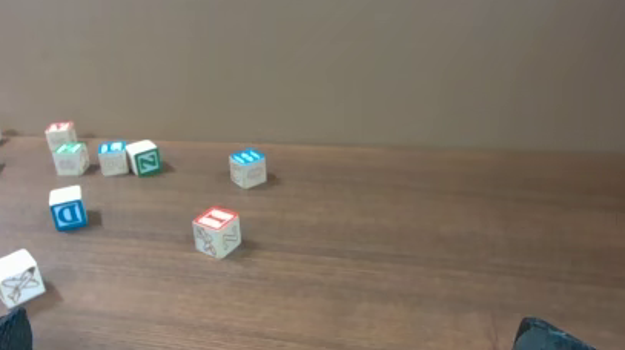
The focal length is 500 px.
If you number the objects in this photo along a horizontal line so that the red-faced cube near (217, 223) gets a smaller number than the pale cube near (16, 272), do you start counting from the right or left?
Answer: Right.
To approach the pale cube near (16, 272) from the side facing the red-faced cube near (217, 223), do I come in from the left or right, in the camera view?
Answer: Right.
